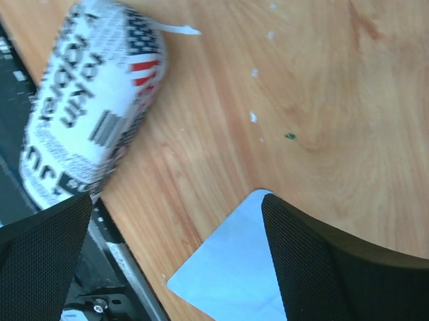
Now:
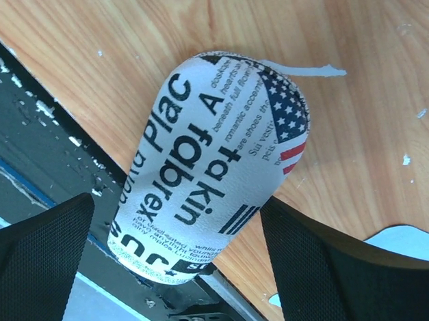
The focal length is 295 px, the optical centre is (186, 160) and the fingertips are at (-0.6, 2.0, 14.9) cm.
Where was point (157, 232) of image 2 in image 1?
[49, 139]
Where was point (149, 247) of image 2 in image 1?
[43, 158]
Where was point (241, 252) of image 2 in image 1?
[140, 214]
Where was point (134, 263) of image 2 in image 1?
[32, 182]
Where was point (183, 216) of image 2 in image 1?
[67, 118]
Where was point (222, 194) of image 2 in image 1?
[91, 96]
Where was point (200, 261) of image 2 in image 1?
[77, 177]
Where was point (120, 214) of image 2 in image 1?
[29, 124]
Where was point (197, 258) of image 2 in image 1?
[74, 171]
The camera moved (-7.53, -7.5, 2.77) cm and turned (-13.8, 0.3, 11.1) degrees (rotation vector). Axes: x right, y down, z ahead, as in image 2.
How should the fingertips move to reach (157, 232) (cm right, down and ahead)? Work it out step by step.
Match in image 1: (49, 139)
Lens distortion: small
Without the rotation = (49, 139) rotated by (13.8, -0.3, -11.1) degrees = (34, 94)
Parallax in y = 94 − 232 = -138 px
Pixels from centre = 94 − 160 = -66 px
Depth = (focal length × move down − pixels from centre × move ahead) ÷ parallax = (295 × (-7.5) − (-66) × 2.77) ÷ (-138) = (-2212.5 − (-182.82)) ÷ (-138) = -2029.68 ÷ (-138) = 14.7 cm
Right of the camera = (x − centre x) × depth ÷ focal length = (157 − 186) × 14.7 ÷ 295 = -1.4 cm
Down from the camera = (y − centre y) × depth ÷ focal length = (232 − 160) × 14.7 ÷ 295 = 3.6 cm
Offset = (right, down, depth) − fingertips = (-1.4, 3.6, 14.7) − (-0.6, 2.0, 14.9) = (-0.8, 1.6, -0.2) cm
Is that point where the fingertips would close? yes
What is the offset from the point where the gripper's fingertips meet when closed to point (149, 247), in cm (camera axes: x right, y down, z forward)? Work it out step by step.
Match in image 1: (43, 158)
Lens distortion: small
Without the rotation = (43, 158) rotated by (13.8, -0.3, -11.1) degrees = (34, 115)
Parallax in y = 115 − 247 = -132 px
Pixels from centre = 115 − 160 = -45 px
Depth = (focal length × move down − pixels from centre × move ahead) ÷ parallax = (295 × (-7.5) − (-45) × 2.77) ÷ (-132) = (-2212.5 − (-124.65)) ÷ (-132) = -2087.85 ÷ (-132) = 15.8 cm
Right of the camera = (x − centre x) × depth ÷ focal length = (149 − 186) × 15.8 ÷ 295 = -2.0 cm
Down from the camera = (y − centre y) × depth ÷ focal length = (247 − 160) × 15.8 ÷ 295 = 4.7 cm
Offset = (right, down, depth) − fingertips = (-2.0, 4.7, 15.8) − (-0.6, 2.0, 14.9) = (-1.4, 2.7, 0.9) cm
Is that point where the fingertips would close? no
